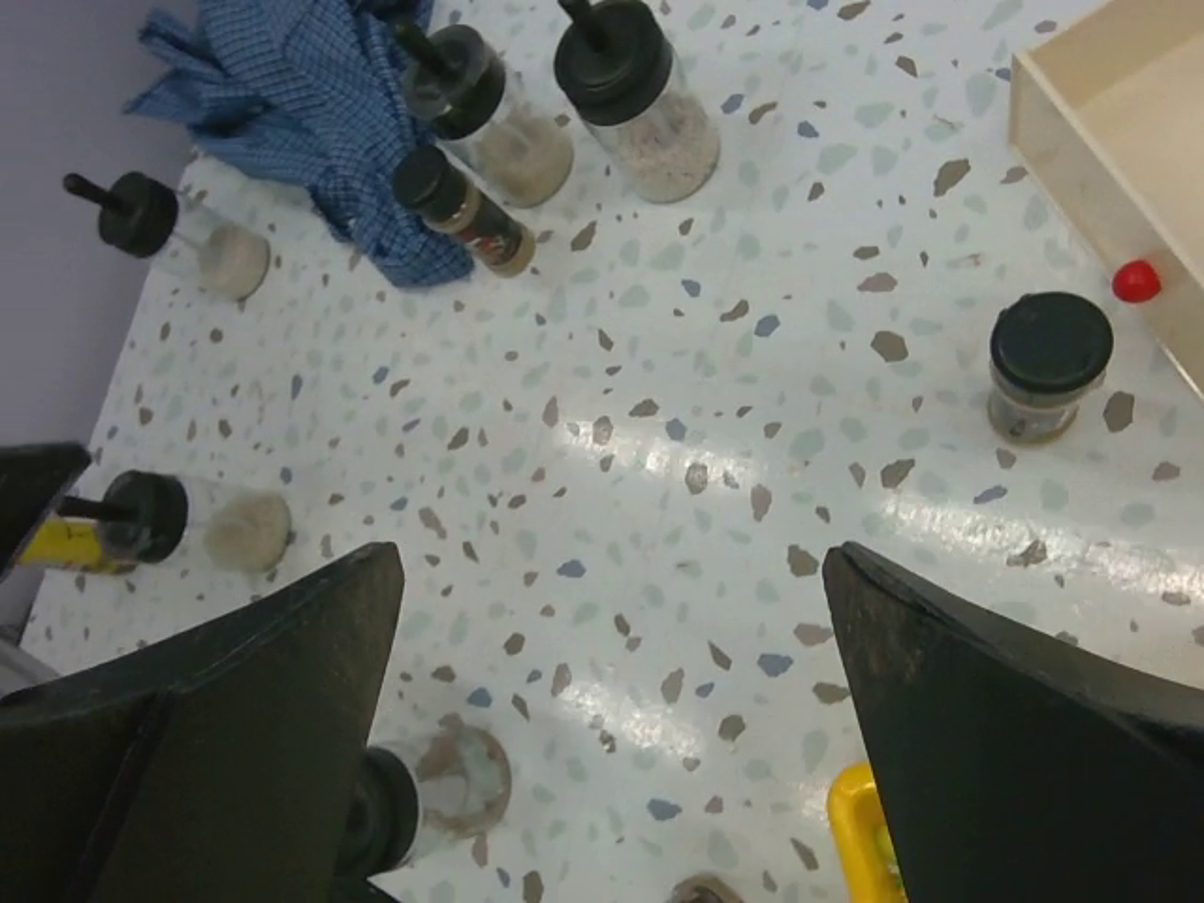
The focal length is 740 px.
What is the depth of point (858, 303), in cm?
41.7
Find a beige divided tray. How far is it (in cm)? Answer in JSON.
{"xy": [1105, 98], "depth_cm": 37.9}
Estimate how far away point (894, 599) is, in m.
0.112
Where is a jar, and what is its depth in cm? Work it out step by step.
Position in the image: (621, 74)
Edges: (585, 121), (679, 66)
Apparent size = √((679 - 585)² + (121 - 66)²) = 109 px
Actual size ≈ 5.8 cm
Distance = focal length · actual size / apparent size = 740 · 5.8 / 109 = 39.4 cm
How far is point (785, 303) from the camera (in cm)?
43.5
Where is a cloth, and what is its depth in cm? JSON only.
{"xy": [283, 85], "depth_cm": 57.6}
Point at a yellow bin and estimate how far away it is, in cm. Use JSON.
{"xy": [855, 807], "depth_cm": 31.3}
